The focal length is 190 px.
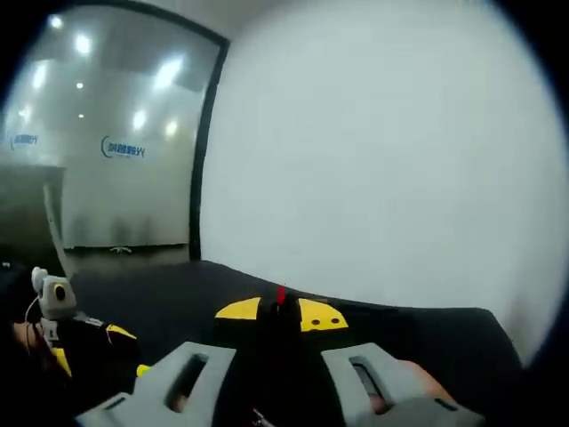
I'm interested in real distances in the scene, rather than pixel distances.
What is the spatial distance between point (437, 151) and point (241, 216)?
0.713 meters

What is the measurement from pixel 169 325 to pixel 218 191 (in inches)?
25.19

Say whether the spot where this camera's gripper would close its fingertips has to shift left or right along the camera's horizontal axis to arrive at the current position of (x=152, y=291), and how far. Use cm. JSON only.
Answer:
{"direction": "left", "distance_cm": 40.1}

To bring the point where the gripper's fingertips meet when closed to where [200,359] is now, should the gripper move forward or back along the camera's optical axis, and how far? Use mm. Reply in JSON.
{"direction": "back", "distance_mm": 80}

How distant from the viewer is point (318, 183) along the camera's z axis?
0.554 metres

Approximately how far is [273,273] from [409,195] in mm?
504

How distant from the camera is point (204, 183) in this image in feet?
2.965

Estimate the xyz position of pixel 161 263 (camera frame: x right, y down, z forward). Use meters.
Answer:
(-0.553, 0.231, 0.706)

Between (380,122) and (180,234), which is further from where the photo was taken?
(180,234)

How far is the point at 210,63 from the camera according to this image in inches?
35.23

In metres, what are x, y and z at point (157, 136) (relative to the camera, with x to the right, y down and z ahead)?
(-0.620, -0.378, 0.726)

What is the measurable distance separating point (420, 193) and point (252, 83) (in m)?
0.839

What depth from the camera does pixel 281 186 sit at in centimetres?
63.0

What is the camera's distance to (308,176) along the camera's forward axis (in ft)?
1.889

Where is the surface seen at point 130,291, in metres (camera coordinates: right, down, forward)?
(-0.450, 0.231, 0.382)

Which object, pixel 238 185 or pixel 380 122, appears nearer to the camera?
pixel 380 122

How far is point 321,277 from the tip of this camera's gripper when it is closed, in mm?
450

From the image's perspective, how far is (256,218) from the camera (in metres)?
0.692

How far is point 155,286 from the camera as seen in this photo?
1.505ft

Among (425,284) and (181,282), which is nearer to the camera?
(425,284)

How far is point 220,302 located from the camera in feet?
1.452

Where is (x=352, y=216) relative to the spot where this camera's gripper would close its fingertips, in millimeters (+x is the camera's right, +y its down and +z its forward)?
(180, -45, 366)

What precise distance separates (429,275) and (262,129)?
0.752m

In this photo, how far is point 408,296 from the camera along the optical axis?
1.275 ft

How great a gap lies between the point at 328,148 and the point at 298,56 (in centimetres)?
48.6

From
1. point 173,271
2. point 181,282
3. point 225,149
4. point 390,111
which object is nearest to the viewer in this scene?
point 390,111

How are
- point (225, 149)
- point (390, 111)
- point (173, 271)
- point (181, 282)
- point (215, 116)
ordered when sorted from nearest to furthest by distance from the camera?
point (390, 111)
point (181, 282)
point (173, 271)
point (225, 149)
point (215, 116)
